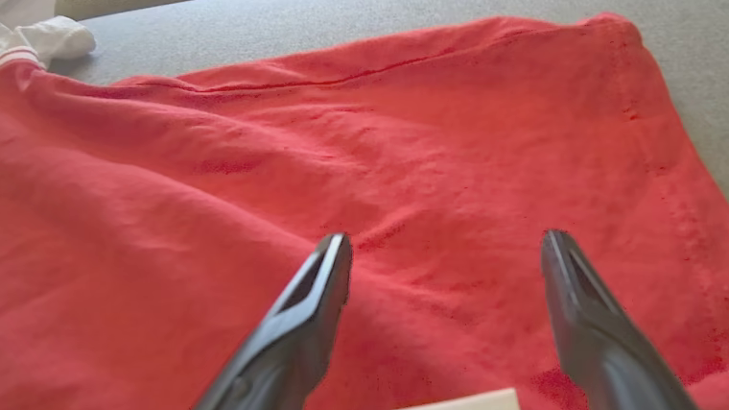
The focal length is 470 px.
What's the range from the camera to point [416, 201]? approx. 13.9 centimetres
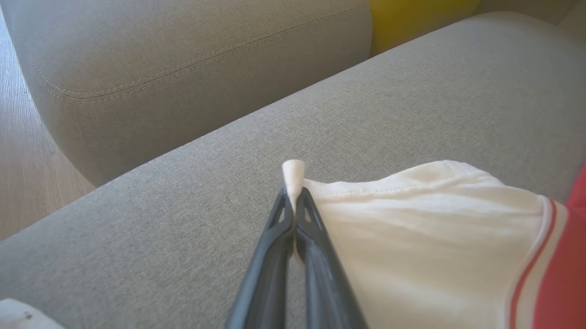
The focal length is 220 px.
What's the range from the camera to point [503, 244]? approx. 12.5 centimetres
